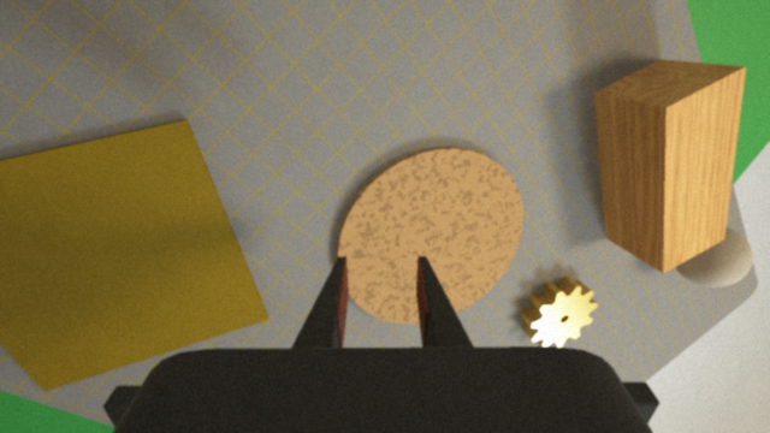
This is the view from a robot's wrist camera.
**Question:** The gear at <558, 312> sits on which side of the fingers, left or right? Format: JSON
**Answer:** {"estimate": "right"}

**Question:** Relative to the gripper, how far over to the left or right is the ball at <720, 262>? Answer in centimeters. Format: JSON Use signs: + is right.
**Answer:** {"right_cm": 20}

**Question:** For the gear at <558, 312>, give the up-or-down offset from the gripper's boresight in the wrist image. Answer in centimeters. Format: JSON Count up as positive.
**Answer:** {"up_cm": -9}

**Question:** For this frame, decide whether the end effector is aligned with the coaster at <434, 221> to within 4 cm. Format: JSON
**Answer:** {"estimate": true}

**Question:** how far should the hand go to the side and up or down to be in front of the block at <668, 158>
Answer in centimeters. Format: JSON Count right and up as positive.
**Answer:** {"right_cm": 13, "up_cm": 2}

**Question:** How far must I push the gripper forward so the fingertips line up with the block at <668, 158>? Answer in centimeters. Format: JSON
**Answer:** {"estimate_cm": 5}

